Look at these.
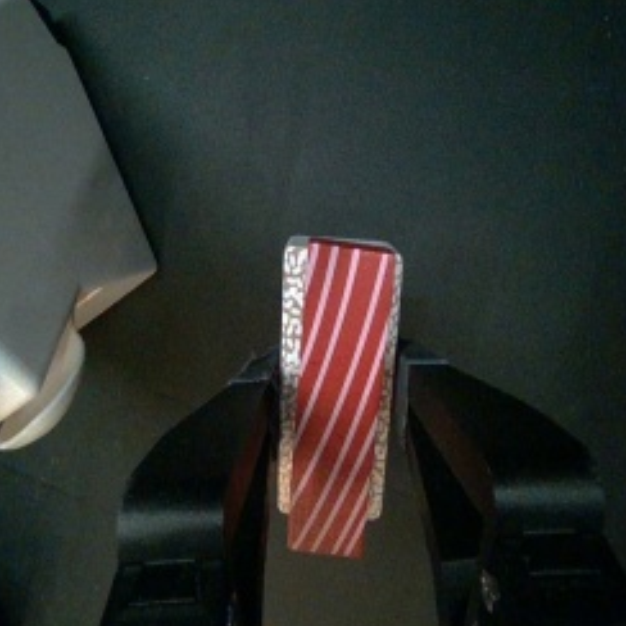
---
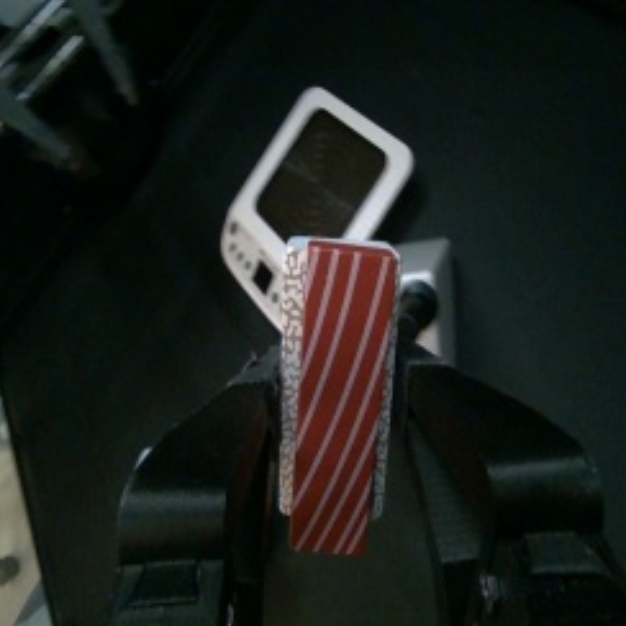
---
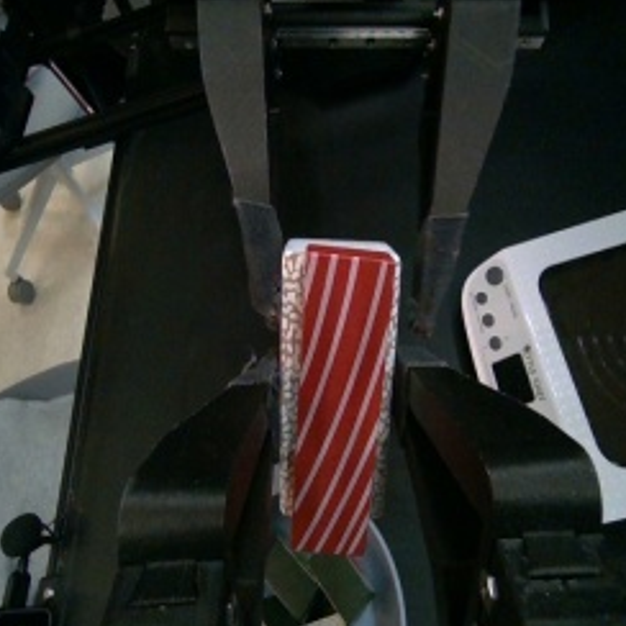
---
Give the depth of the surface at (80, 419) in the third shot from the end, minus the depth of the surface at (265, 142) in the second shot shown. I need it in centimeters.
-29.2 cm.

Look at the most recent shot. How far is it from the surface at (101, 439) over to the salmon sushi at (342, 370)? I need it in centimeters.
About 34.7 cm.

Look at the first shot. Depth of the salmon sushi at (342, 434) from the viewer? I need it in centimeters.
About 12.2 cm.

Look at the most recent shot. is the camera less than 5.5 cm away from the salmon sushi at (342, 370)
No.

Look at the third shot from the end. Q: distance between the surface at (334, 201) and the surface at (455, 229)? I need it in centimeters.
About 5.9 cm.

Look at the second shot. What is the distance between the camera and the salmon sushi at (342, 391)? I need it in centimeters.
About 11.6 cm.

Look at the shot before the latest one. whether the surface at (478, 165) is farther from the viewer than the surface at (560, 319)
Yes.

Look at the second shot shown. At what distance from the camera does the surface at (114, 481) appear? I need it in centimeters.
About 47.6 cm.

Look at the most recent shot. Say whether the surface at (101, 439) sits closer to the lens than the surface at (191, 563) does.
No.

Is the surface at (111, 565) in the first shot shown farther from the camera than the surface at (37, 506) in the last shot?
No.

